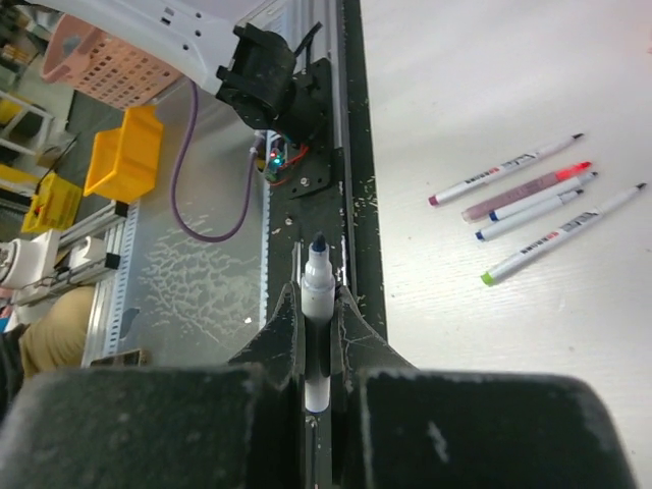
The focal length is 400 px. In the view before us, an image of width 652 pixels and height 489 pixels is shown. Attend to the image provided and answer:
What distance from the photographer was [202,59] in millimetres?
382

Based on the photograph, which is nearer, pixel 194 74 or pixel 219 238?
pixel 194 74

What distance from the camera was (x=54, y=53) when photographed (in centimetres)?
80.6

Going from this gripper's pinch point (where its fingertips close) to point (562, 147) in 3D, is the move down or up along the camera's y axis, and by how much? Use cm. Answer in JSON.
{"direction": "up", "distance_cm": 9.9}

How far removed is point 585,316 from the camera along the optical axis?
0.291m

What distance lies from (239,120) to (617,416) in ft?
1.923

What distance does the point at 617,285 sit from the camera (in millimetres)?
284

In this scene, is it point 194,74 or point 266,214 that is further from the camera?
point 266,214

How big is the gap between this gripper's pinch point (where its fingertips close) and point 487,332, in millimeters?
231

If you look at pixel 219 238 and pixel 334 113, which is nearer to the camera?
pixel 334 113

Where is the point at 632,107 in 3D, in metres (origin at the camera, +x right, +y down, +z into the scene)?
(0.240, -0.109, 0.309)

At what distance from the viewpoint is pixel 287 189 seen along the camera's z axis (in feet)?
1.672

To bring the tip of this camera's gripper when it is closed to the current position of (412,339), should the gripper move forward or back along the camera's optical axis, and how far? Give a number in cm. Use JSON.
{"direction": "forward", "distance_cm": 21.7}

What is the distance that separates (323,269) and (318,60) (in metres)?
0.511

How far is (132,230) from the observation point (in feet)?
2.443

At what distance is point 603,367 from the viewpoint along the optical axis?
0.276 metres

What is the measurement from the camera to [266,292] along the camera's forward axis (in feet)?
1.610

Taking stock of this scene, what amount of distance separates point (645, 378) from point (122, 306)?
712 millimetres

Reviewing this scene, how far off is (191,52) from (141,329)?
1.458ft

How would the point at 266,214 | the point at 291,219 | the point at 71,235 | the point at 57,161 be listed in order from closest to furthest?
the point at 291,219, the point at 266,214, the point at 71,235, the point at 57,161

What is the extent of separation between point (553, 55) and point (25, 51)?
5.900 m

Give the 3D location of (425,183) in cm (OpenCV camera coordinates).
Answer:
(10.1, -6.3, 40.3)

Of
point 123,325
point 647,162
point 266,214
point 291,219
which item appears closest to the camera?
point 647,162

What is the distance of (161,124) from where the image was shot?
30.54 inches

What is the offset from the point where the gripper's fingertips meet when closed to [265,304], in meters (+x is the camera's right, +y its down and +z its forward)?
(-0.072, 0.054, 0.337)

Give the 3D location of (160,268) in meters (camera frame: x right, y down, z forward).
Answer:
(-0.272, 0.037, 0.652)

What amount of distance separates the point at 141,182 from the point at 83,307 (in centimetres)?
28.6
